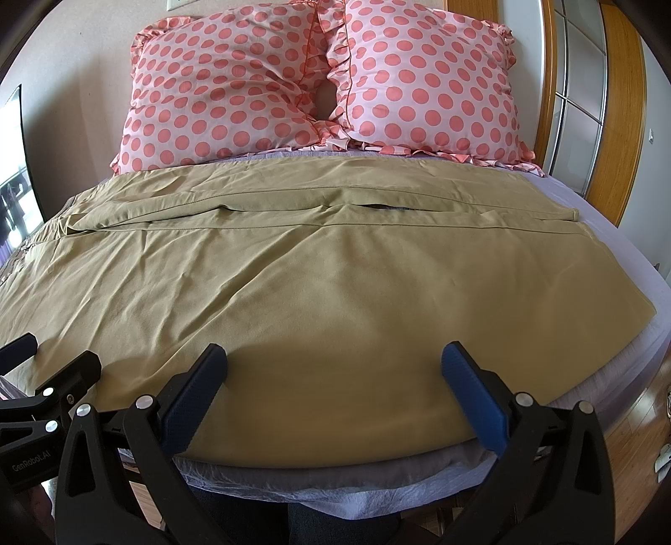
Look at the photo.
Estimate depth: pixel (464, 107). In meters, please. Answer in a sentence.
From the lens, pixel (464, 107) is about 0.335 m away.
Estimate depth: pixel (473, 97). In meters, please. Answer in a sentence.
From the lens, pixel (473, 97) is about 0.328 m away.
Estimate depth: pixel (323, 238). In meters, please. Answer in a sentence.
From the lens, pixel (323, 238) is about 0.186 m away.
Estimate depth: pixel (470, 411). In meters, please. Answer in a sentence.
From the lens, pixel (470, 411) is about 0.074 m away.
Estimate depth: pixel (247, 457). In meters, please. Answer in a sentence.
From the lens, pixel (247, 457) is about 0.076 m away.
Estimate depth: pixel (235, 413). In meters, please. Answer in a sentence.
From the lens, pixel (235, 413) is about 0.090 m away.
